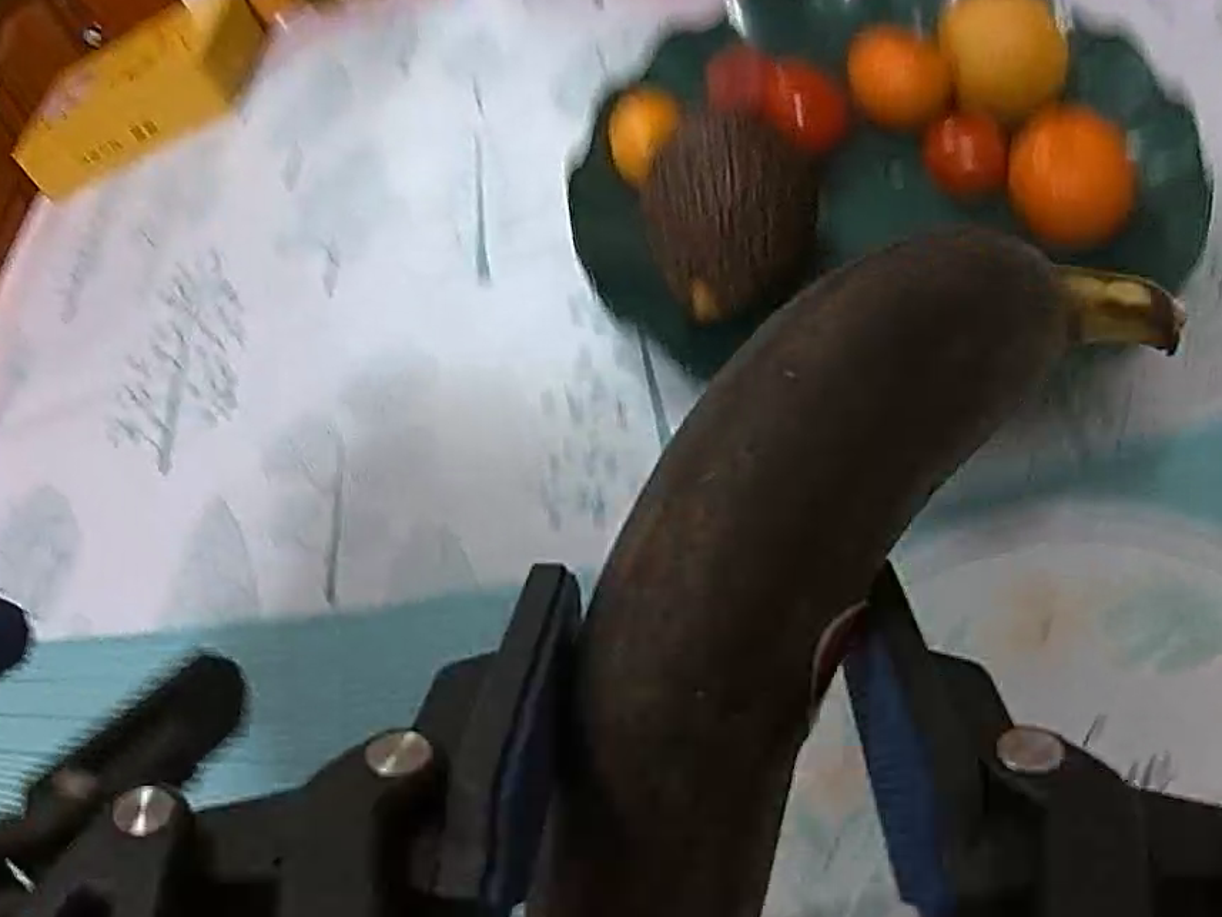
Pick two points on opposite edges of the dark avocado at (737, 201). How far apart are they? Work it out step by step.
Real size ≈ 6.0 cm
Opposite edges: (656, 262), (805, 152)
Size in the image = sqrt((805 - 656)^2 + (262 - 152)^2) = 185 px
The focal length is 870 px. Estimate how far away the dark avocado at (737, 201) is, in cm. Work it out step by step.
Depth = focal length * real size / size in the image = 870 * 6.0 / 185 = 28.2 cm
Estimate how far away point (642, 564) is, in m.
0.104
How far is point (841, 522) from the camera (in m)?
0.104
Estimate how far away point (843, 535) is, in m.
0.104
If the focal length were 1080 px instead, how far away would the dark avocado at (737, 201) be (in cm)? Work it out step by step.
Depth = focal length * real size / size in the image = 1080 * 6.0 / 185 = 35.0 cm
